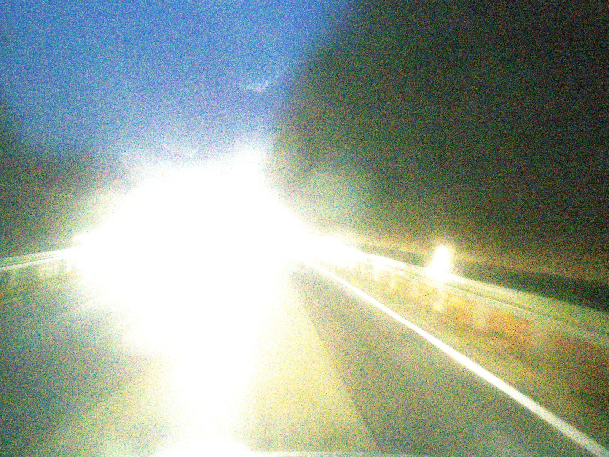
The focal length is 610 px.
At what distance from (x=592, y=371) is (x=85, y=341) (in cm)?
600

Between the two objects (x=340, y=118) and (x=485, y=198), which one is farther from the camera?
(x=340, y=118)

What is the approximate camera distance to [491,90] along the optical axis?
19.0 meters

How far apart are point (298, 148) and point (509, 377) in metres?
44.4

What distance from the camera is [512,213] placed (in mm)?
13565

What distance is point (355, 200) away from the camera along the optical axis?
41.4 metres

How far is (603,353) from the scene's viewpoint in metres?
6.90

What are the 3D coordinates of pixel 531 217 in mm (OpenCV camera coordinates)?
(4523, -208, 12356)

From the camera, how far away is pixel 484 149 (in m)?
18.8

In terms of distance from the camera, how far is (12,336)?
26.4 ft

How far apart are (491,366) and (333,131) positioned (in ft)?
102

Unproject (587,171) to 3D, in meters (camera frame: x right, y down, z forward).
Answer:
(5.81, -1.11, 12.74)

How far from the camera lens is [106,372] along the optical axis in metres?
6.28

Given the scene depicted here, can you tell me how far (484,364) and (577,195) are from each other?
246 inches

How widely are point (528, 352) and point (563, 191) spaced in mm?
6335

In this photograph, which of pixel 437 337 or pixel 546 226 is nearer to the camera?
pixel 437 337

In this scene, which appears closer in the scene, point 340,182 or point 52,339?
point 52,339

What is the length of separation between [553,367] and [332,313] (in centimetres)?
492

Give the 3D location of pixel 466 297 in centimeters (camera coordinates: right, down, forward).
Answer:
(299, 121, 1140)

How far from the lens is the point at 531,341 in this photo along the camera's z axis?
7.87 m

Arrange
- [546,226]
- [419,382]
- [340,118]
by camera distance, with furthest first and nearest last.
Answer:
[340,118], [546,226], [419,382]

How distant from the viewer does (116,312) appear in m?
10.7

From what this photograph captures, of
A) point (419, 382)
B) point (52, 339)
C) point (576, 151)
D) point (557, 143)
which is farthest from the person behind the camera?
point (557, 143)
